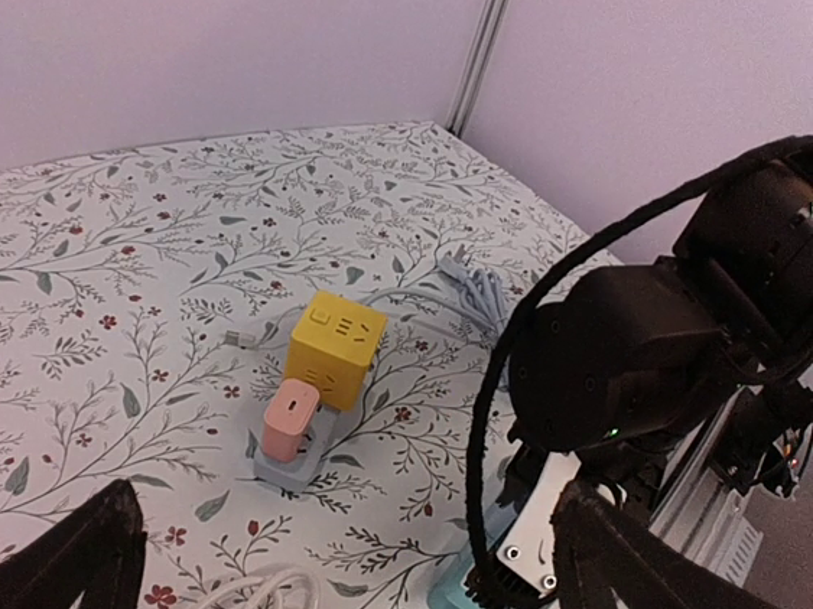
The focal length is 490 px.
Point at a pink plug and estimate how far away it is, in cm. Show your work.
Location: (288, 416)
Edge pixels: (266, 410), (307, 428)
Size in the image = √((307 - 266)² + (428 - 410)²) = 45 px
True size ≈ 2.9 cm
Depth = focal length × true size / size in the image = 490 × 2.9 / 45 = 31.6 cm
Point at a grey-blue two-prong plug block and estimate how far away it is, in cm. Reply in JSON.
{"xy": [295, 474], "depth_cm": 32.0}
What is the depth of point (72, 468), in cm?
30.2
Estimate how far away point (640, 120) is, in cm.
69.2
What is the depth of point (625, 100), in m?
0.70
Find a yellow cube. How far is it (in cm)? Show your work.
Location: (337, 335)
Edge pixels: (292, 334), (370, 364)
Size in the image = √((370 - 292)² + (364 - 334)²) = 84 px
True size ≈ 5.8 cm
Depth = focal length × true size / size in the image = 490 × 5.8 / 84 = 33.8 cm
